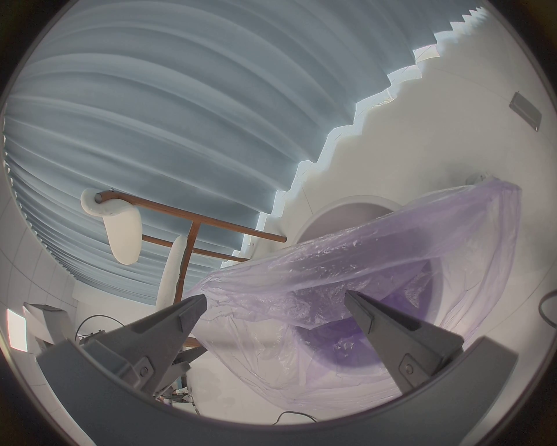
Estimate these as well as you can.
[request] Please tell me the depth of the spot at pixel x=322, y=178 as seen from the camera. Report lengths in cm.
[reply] The spot at pixel x=322, y=178 sits about 58.3 cm away.
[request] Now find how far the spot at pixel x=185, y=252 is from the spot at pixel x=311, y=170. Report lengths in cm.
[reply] Straight line: 60.5 cm.
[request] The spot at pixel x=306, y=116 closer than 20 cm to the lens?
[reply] No
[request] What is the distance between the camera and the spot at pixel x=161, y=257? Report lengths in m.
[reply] Roughly 1.012 m from the viewpoint.
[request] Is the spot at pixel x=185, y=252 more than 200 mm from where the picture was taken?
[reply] Yes
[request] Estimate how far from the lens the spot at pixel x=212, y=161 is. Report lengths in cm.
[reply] Close to 59.7 cm.
